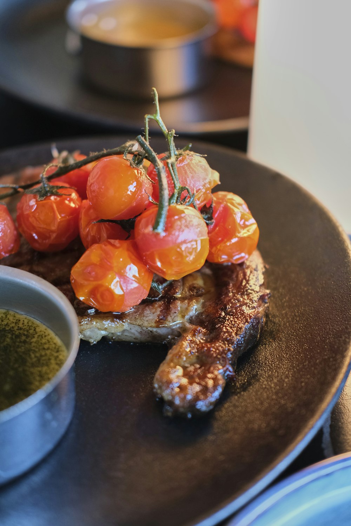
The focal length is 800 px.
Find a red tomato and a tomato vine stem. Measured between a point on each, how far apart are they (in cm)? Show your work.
Red tomato: at (111, 276), depth ≈ 29.8 cm
Tomato vine stem: at (161, 184), depth ≈ 28.4 cm
Difference in the image plane ≈ 3.8 cm
Depth difference = 29.8 - 28.4 = 1.4 cm
Total distance = √(difference in the image plane² + depth difference²) = √(3.8² + 1.4²) = 4.0 cm
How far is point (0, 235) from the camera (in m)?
0.332
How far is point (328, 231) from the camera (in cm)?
36.6
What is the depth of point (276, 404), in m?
0.292
